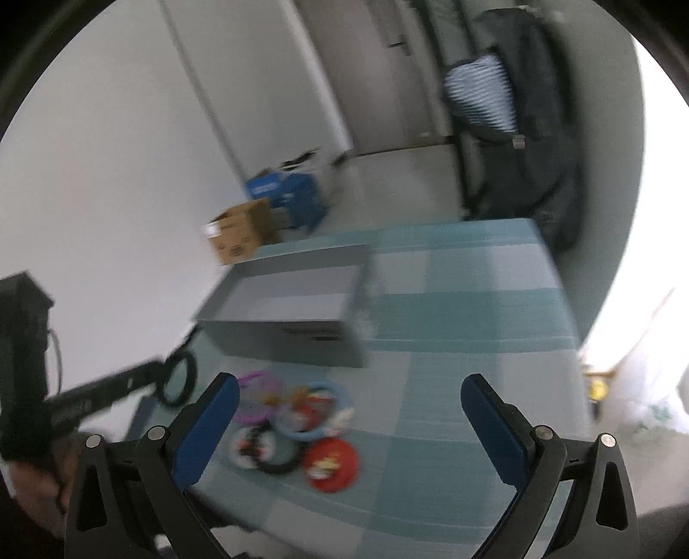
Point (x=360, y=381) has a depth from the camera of 8in.
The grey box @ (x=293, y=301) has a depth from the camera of 13in.
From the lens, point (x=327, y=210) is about 60in away.
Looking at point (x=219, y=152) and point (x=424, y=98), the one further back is point (x=424, y=98).
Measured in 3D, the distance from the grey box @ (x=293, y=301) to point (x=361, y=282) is 5in.
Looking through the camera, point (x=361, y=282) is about 9in away.
